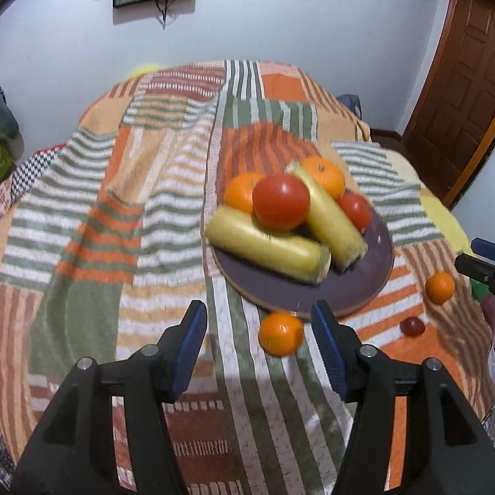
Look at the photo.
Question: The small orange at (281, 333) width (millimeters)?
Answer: It measures about 34 mm.

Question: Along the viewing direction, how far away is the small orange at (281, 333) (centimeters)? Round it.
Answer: I'd say 16 cm.

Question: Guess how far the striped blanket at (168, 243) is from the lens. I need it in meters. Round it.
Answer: Around 0.23 m.

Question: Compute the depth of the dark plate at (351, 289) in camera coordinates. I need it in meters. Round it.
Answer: It's roughly 0.20 m from the lens.

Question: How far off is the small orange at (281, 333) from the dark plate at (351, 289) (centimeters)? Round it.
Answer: Roughly 9 cm.

